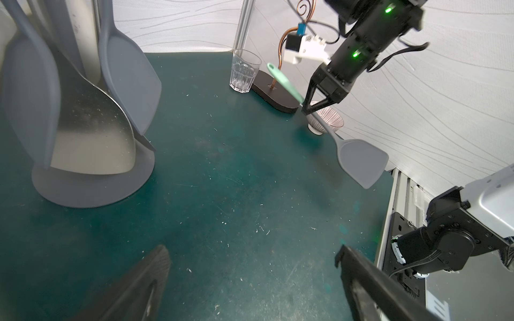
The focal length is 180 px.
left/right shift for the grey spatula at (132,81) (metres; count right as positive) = -0.134
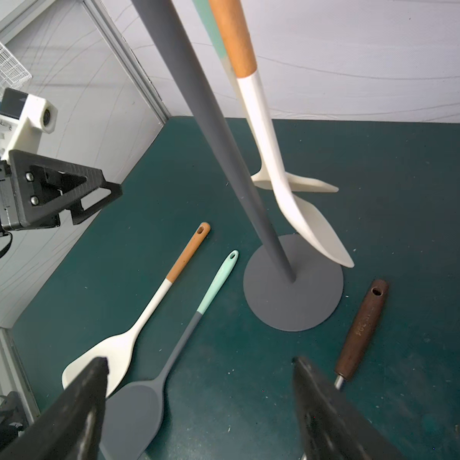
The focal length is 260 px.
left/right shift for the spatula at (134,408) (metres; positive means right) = -0.092
